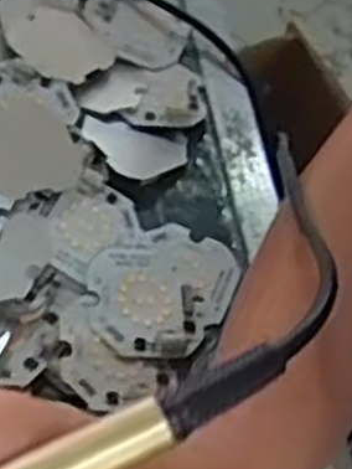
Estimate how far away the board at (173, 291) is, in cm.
39.4
